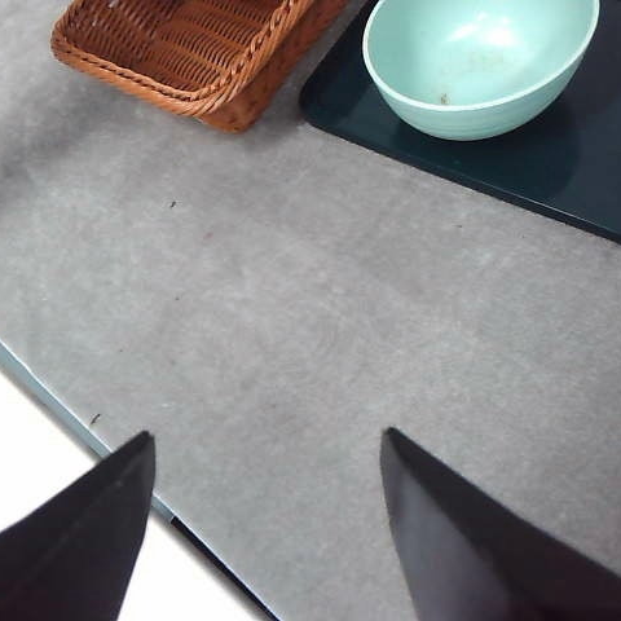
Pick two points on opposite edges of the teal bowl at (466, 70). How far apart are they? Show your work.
Physical size ≈ 10.3 cm
Edges: (369, 69), (575, 69)
Apparent size = 575 - 369 = 206 px
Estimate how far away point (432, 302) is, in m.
0.32
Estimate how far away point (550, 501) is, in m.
0.27
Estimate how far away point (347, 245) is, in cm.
35.5
